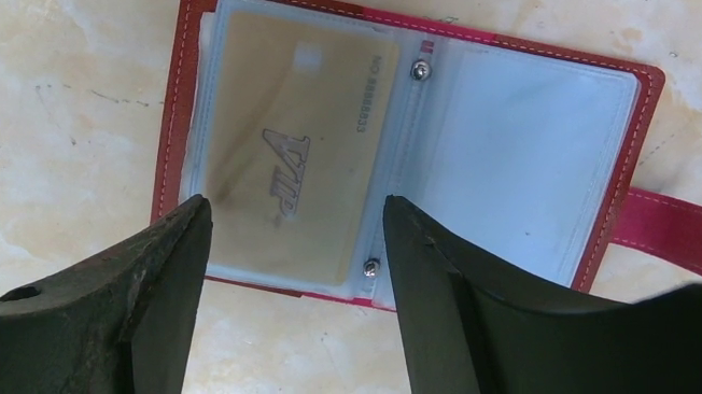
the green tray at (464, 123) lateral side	can't see any green tray
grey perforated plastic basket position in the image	not in frame
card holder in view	yes
